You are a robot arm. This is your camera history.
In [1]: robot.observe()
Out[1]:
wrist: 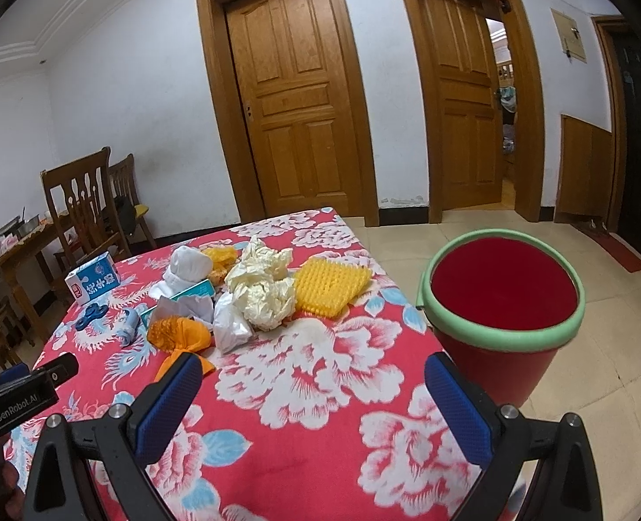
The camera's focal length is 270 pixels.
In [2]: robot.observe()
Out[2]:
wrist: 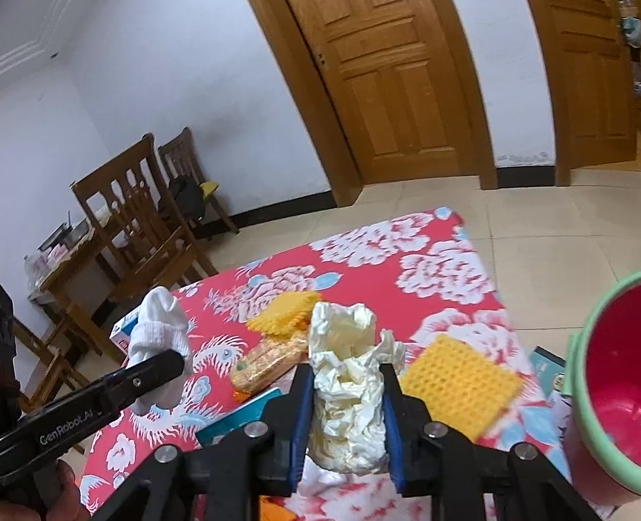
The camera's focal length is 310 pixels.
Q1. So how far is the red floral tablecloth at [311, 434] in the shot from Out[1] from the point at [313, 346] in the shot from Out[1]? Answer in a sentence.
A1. The red floral tablecloth at [311, 434] in the shot from Out[1] and the point at [313, 346] in the shot from Out[1] are 8.6 centimeters apart.

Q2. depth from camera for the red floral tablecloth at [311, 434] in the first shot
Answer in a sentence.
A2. The z-distance from the camera to the red floral tablecloth at [311, 434] in the first shot is 15.4 centimeters.

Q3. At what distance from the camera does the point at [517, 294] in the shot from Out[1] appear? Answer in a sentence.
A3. The distance from the camera to the point at [517, 294] in the shot from Out[1] comes out to 39.2 centimeters.

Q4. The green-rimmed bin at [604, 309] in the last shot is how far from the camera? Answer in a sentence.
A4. The distance from the camera to the green-rimmed bin at [604, 309] in the last shot comes out to 21.1 centimeters.

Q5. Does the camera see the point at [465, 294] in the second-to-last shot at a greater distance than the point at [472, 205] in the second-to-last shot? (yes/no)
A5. No

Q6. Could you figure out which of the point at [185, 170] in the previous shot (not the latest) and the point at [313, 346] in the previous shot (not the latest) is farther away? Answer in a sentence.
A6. Given the point at [185, 170] in the previous shot (not the latest) and the point at [313, 346] in the previous shot (not the latest), the farther one from the lens is the point at [185, 170] in the previous shot (not the latest).

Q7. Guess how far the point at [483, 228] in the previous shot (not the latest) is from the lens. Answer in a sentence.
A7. The z-distance from the camera to the point at [483, 228] in the previous shot (not the latest) is 164.6 centimeters.

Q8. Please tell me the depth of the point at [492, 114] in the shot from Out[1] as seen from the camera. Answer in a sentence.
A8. The distance from the camera to the point at [492, 114] in the shot from Out[1] comes out to 164.2 centimeters.

